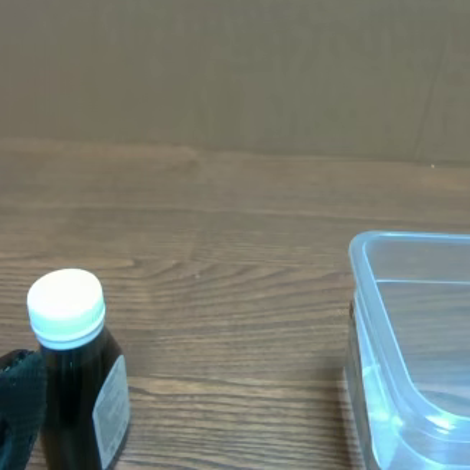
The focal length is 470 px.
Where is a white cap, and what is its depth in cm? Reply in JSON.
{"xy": [65, 295], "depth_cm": 19.3}
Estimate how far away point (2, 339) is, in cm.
31.0
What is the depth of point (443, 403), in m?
0.294
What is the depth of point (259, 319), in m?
0.347
